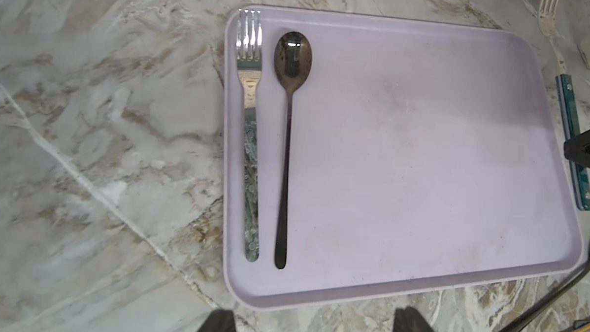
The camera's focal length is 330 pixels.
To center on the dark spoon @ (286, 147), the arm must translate left.
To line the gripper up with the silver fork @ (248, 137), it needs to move 0.064 m left.
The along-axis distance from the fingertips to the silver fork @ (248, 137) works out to 0.201 m.
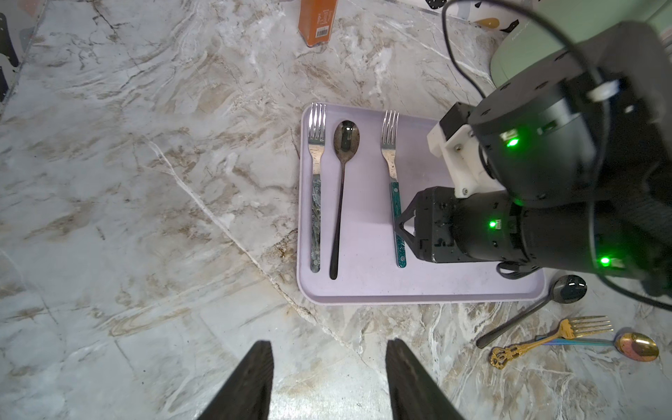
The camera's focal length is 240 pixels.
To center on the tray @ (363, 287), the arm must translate right.
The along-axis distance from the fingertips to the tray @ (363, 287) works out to 0.167 m.
